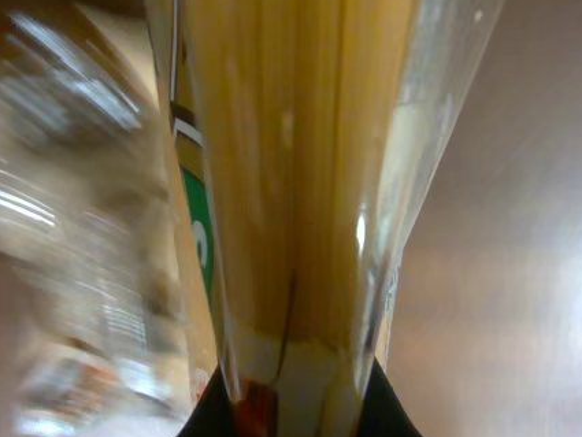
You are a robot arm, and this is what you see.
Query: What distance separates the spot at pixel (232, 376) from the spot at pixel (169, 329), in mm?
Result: My estimate is 221 mm.
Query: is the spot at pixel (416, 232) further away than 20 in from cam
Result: No
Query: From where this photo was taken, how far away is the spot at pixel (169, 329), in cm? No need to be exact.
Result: Somewhere near 29 cm.
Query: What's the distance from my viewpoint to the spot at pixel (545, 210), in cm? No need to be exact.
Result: Approximately 23 cm.
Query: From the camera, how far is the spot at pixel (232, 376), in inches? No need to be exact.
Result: That's 3 in.
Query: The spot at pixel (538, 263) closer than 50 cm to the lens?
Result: Yes
